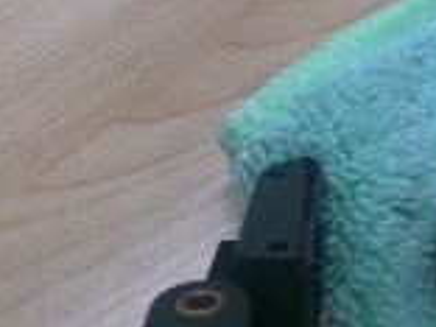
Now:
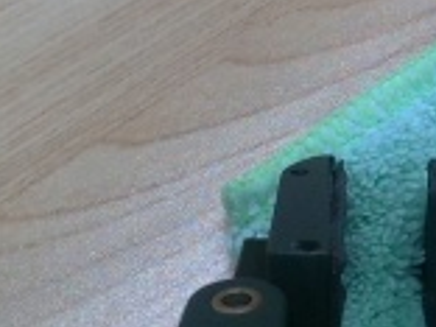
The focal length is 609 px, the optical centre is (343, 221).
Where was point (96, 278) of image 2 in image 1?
[119, 238]
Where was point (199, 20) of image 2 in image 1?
[204, 11]
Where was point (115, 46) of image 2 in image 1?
[130, 36]
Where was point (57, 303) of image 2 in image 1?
[85, 261]
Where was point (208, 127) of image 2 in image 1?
[214, 104]
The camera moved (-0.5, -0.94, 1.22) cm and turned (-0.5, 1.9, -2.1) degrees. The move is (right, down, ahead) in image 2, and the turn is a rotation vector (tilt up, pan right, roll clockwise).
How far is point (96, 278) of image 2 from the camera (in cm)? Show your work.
Same point in image 1: (119, 238)
Lens distortion: small
With the camera's turn undone = (119, 238) rotated by (0.5, -1.9, 2.1) degrees = (95, 224)
Shift in y = 224 − 278 = -54 px
Pixels from centre = 224 − 221 = 3 px
Depth = (focal length × move down − pixels from centre × move ahead) / shift = (609 × (-0.94) − 3 × 1.22) / (-54) = (-572.46 − 3.66) / (-54) = -576.12 / (-54) = 10.7 cm
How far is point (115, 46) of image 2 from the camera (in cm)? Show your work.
Same point in image 1: (130, 36)
Lens distortion: small
With the camera's turn undone = (130, 36) rotated by (0.5, -1.9, 2.1) degrees = (114, 20)
Shift in y = 20 − 46 = -26 px
Pixels from centre = 20 − 221 = -201 px
Depth = (focal length × move down − pixels from centre × move ahead) / shift = (609 × (-0.94) − (-201) × 1.22) / (-26) = (-572.46 − (-245.22)) / (-26) = -327.24 / (-26) = 12.6 cm
